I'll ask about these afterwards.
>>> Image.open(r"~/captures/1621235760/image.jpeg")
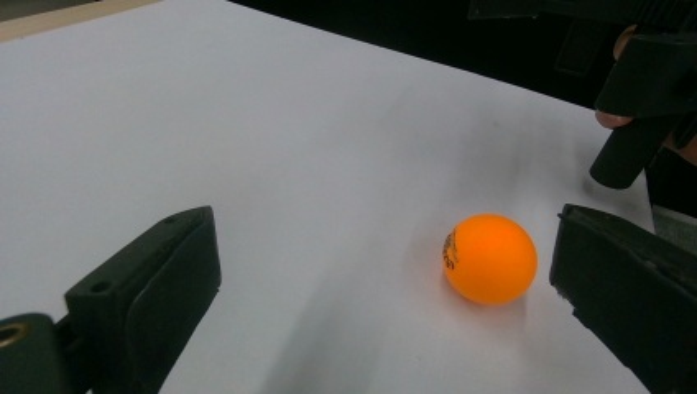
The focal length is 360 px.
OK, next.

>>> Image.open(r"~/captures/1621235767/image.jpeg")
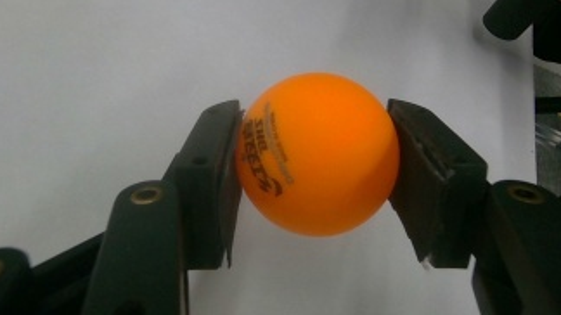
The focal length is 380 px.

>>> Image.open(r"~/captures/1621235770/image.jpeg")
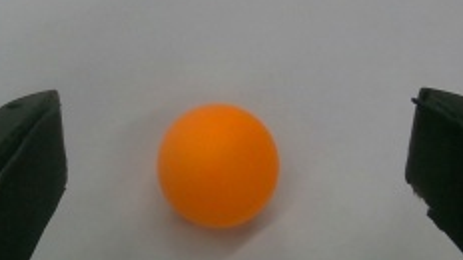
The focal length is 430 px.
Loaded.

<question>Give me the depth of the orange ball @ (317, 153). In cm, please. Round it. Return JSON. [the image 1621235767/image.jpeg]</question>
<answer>{"answer_cm": 7}</answer>
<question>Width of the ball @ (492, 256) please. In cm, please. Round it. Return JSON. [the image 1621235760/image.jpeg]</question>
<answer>{"answer_cm": 4}</answer>
